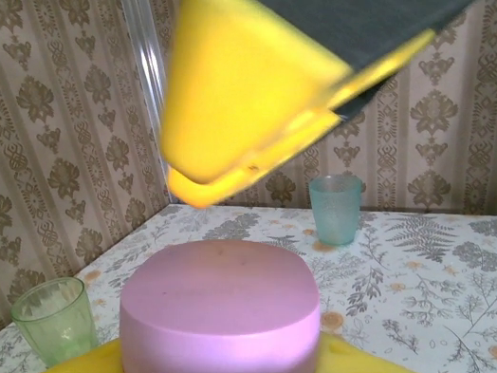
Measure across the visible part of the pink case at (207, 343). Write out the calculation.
Physical span ≈ 3.5 cm
Edges: (121, 343), (318, 343)
Span in the image = 318 - 121 = 197 px
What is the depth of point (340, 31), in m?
0.063
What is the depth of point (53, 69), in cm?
61.7
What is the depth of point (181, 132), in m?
0.077
